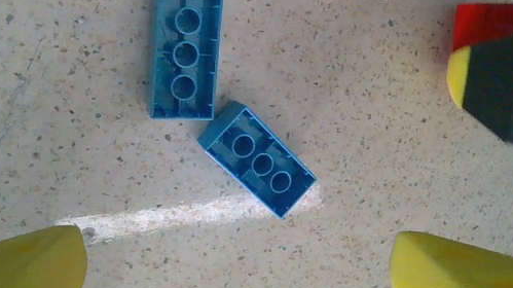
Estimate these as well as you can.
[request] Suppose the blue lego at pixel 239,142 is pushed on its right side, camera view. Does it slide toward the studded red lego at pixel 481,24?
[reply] no
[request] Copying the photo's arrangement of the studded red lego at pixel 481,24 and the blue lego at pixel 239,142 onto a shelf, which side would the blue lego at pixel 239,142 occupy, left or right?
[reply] left
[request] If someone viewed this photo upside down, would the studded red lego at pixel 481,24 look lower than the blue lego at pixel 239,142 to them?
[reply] yes
